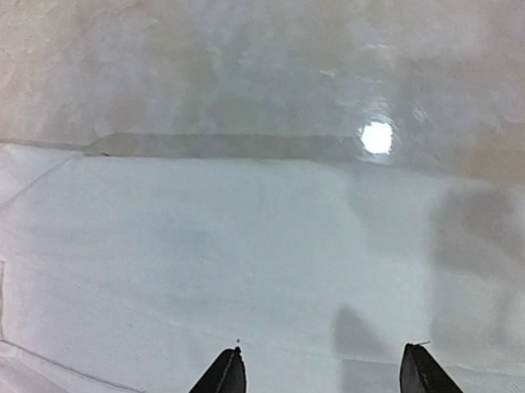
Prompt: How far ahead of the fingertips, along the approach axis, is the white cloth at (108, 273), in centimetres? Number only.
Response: 11.0

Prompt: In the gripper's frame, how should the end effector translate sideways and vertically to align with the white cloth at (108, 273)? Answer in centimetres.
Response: left by 13.6 / down by 6.8

